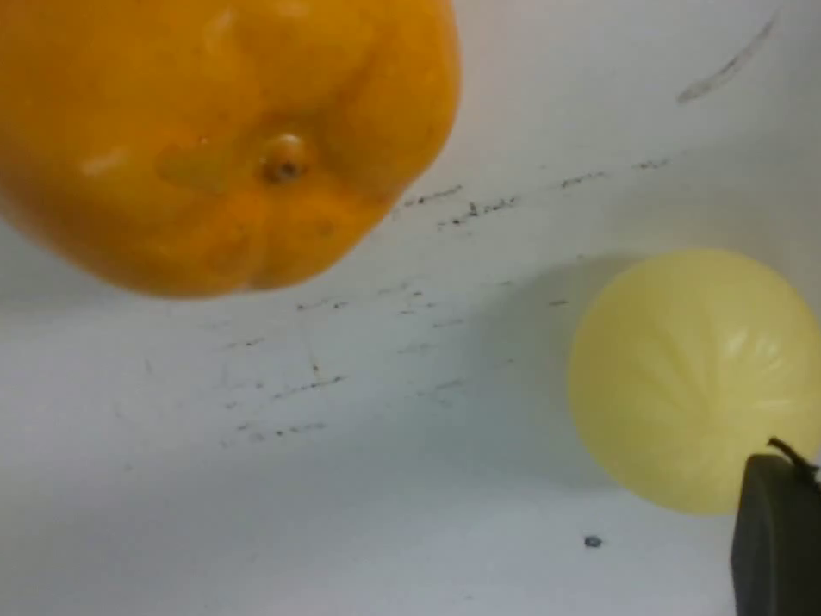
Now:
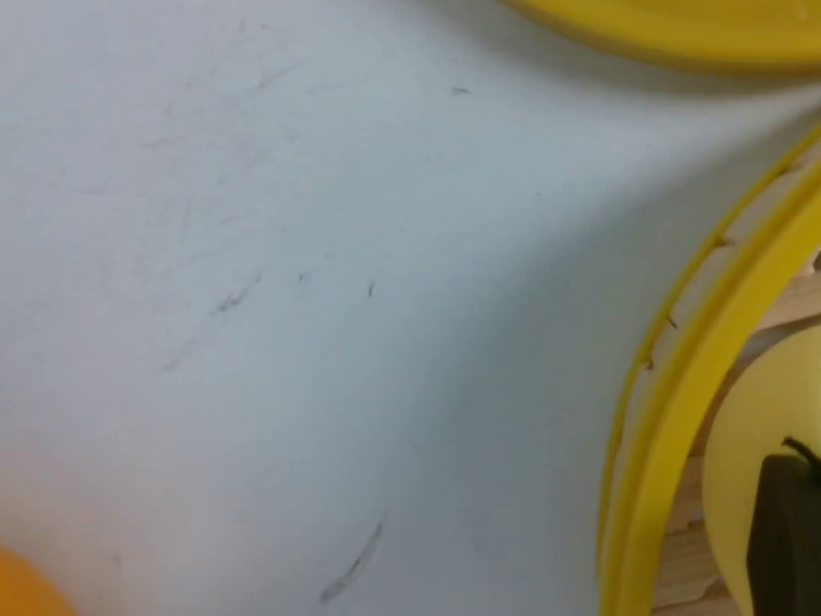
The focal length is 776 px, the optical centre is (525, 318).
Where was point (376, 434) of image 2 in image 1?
out of view
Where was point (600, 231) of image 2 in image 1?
out of view
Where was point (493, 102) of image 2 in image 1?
out of view
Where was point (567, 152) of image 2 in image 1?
out of view
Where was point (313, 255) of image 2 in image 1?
out of view
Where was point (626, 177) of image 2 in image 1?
out of view
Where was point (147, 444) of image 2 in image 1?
out of view
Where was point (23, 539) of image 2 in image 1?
out of view
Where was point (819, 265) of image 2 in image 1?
out of view
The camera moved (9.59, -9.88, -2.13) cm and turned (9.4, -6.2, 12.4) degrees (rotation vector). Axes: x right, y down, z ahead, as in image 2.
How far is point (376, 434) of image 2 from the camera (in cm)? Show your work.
Match in image 1: out of view, so can't triangulate
Estimated depth ≈ 18.8 cm
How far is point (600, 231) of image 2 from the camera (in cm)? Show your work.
Match in image 1: out of view, so can't triangulate
Estimated depth ≈ 17.9 cm
